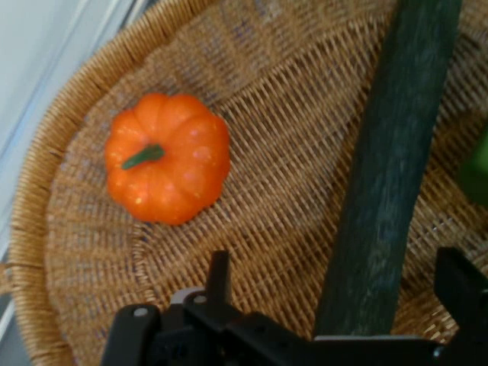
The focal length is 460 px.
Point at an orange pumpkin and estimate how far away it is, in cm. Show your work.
Location: (168, 158)
Edge pixels: (167, 96), (167, 223)
Apparent size = 223 - 96 = 127 px
Physical size ≈ 7.7 cm
Depth = focal length * physical size / apparent size = 460 * 7.7 / 127 = 27.9 cm
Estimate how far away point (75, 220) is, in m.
0.295
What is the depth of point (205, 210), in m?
0.308
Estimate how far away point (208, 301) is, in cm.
12.8
